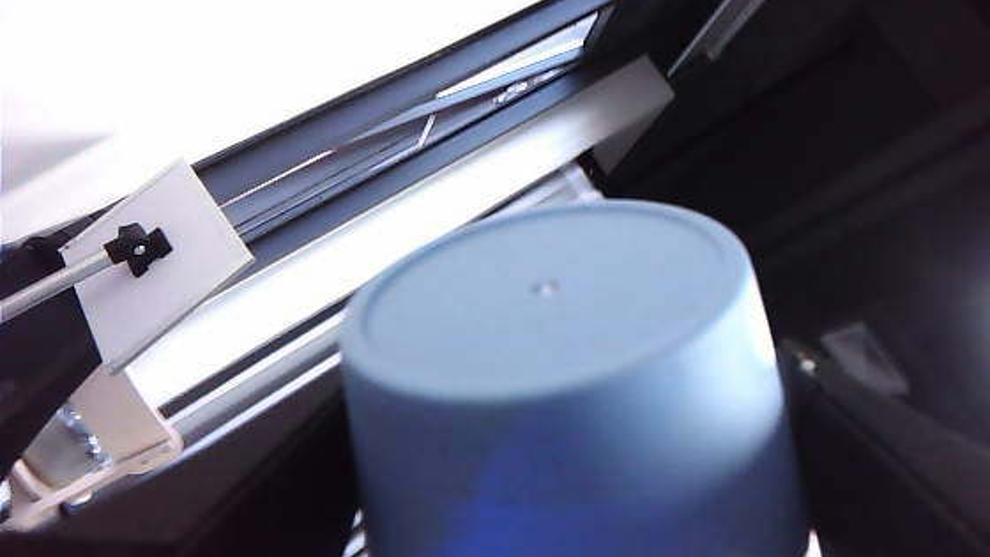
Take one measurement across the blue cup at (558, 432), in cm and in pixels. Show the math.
Real size: about 5.6 cm
Endpoints: (355, 459), (786, 403)
Size in pixels = sqrt((786 - 355)^2 + (459 - 403)^2) = 435 px
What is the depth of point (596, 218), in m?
0.121
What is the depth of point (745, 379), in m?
0.099
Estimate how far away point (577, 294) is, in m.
0.104
